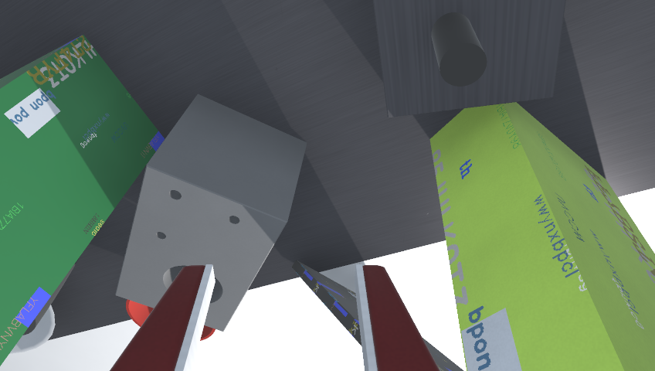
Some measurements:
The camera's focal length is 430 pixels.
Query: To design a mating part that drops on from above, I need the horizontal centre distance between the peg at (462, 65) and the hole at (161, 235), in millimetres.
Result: 159
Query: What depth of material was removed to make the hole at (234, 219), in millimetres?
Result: 4
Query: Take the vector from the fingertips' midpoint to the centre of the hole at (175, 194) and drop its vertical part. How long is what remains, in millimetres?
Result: 78
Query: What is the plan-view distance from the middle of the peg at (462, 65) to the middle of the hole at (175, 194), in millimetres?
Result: 133
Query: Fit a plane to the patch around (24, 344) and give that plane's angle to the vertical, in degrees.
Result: 63
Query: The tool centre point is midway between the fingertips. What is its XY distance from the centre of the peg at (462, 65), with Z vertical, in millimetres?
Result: 56
